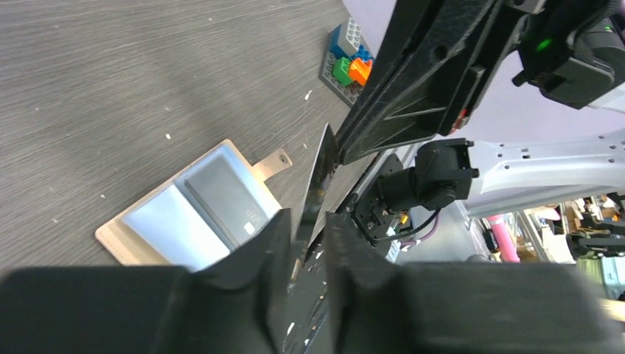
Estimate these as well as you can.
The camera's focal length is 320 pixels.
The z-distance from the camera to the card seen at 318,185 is 15.5 cm.
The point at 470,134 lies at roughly 71.6 cm from the camera.
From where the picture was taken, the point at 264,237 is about 10.6 cm away.
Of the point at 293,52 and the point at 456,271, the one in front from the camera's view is the point at 456,271.
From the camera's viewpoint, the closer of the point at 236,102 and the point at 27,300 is the point at 27,300.
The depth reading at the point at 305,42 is 51.3 cm.
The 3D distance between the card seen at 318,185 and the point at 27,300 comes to 12.7 cm.
